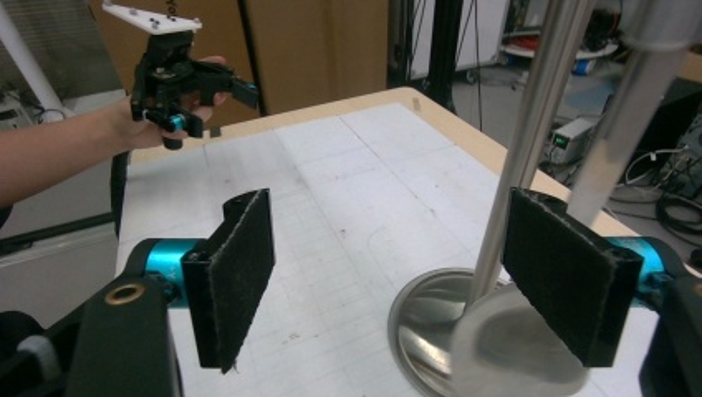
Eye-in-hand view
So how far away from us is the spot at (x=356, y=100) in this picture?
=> Approx. 79.3 centimetres
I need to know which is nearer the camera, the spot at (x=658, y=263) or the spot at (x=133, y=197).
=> The spot at (x=658, y=263)
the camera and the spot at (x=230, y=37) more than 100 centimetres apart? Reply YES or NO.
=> YES
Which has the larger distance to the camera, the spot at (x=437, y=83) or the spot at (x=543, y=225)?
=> The spot at (x=437, y=83)
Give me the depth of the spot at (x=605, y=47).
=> Approx. 246.3 centimetres
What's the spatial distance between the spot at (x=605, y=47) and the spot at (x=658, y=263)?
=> Approx. 311.3 centimetres
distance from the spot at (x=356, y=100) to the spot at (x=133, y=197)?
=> Approx. 47.8 centimetres
